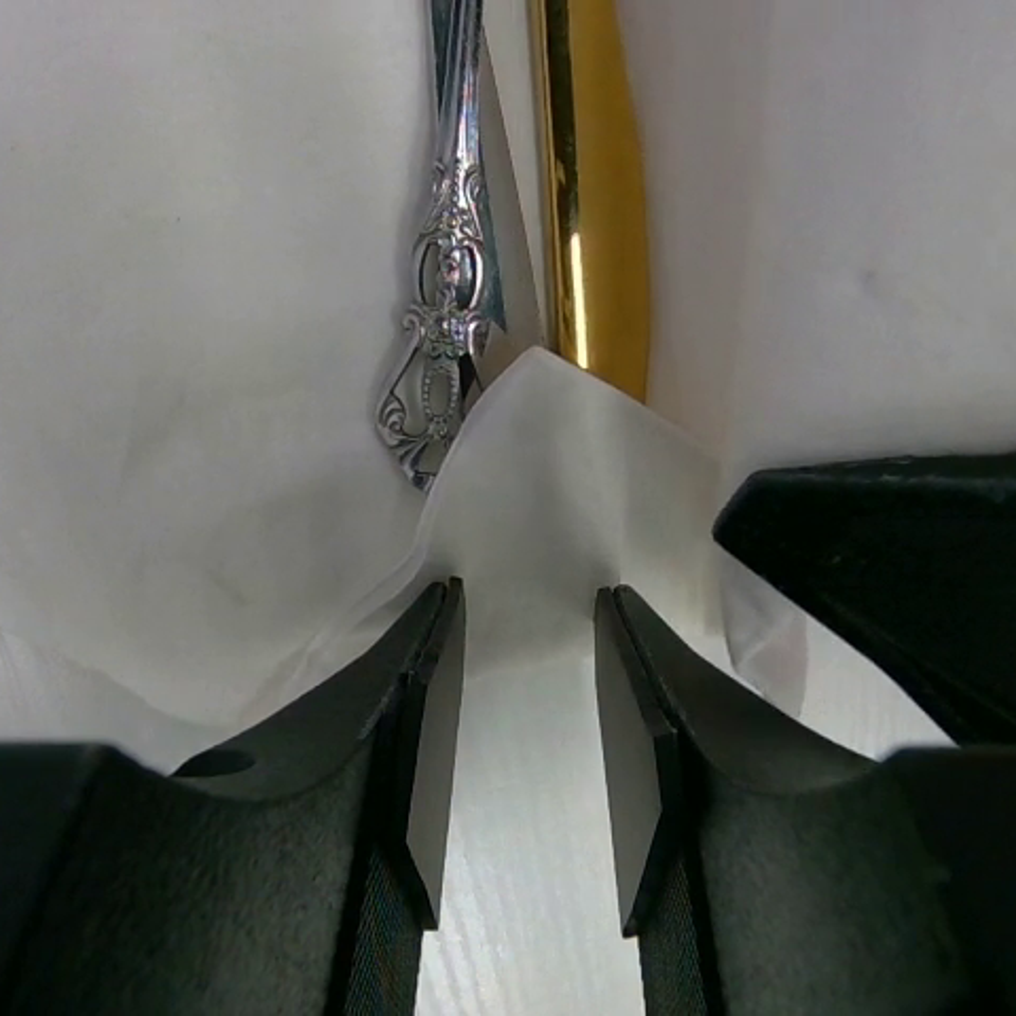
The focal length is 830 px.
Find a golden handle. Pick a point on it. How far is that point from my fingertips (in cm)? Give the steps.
Where the fingertips would meet: at (527, 614), depth ≈ 14.9 cm
Golden handle: at (589, 128), depth ≈ 13.6 cm
Forward = object depth − fingertip depth = 13.6 − 14.9 = -1.3 cm
Right of the fingertips ≈ 1.0 cm
Down from the fingertips ≈ -8.1 cm
Distance = √(forward² + right² + down²) = √((-1.3)² + 1.0² + (-8.1)²) = 8.3 cm
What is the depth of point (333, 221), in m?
0.131
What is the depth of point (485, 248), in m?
0.138
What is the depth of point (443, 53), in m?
0.128
